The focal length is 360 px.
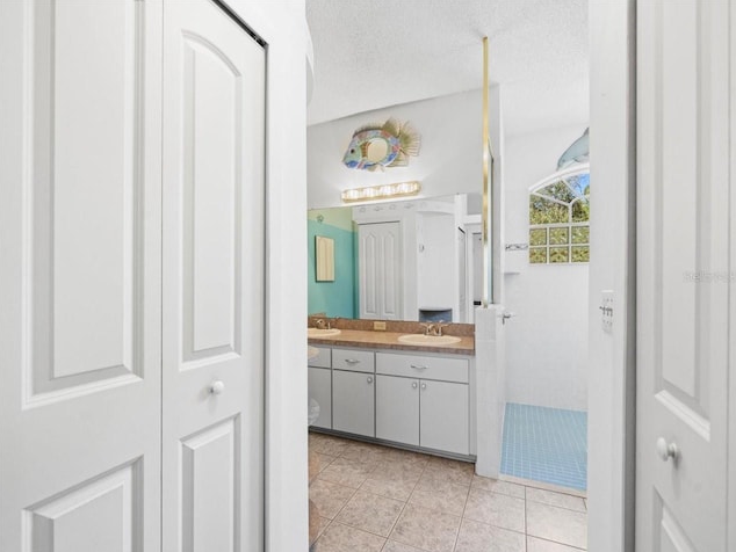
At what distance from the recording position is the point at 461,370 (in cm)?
243

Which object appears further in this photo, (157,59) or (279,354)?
(279,354)

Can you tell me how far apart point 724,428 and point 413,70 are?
2.67 metres

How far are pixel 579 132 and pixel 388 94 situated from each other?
190 centimetres

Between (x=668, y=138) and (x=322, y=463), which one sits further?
(x=322, y=463)

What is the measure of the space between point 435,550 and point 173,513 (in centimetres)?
136

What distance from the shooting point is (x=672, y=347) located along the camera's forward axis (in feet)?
2.17

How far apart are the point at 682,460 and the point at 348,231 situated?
277cm

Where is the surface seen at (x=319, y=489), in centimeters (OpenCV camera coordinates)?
(-29, 129, 215)

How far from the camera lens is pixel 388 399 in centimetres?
266

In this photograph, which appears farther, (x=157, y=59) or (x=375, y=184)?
(x=375, y=184)

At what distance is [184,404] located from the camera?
32.3 inches

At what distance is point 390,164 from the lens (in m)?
3.10

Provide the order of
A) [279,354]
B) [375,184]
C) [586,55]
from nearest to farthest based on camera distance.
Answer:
[279,354] → [586,55] → [375,184]

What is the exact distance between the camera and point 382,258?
3048 millimetres

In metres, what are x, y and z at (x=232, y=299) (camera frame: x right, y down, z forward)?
(-0.37, 0.06, 0.97)

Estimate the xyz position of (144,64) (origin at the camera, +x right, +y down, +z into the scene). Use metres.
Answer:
(-0.45, -0.43, 0.73)

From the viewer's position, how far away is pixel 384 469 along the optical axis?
2383 millimetres

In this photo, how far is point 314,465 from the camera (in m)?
2.24

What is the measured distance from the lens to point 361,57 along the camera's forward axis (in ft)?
7.95

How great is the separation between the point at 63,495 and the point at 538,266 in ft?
12.0

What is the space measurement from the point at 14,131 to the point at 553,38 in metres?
2.68

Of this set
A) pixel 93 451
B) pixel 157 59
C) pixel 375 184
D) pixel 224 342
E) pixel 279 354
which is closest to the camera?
pixel 93 451
